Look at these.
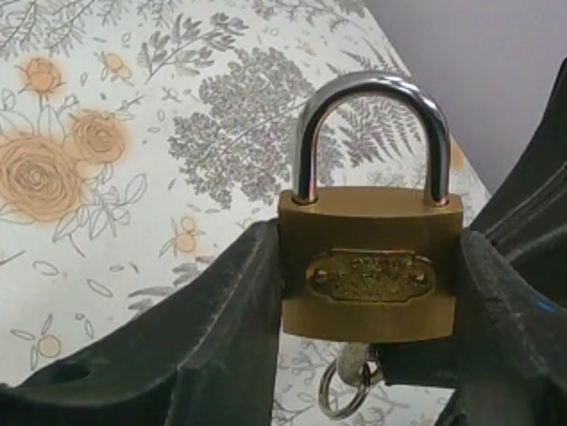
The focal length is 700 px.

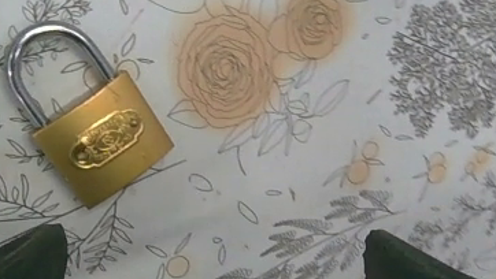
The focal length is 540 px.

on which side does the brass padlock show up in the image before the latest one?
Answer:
Right.
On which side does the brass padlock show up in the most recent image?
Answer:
Left.
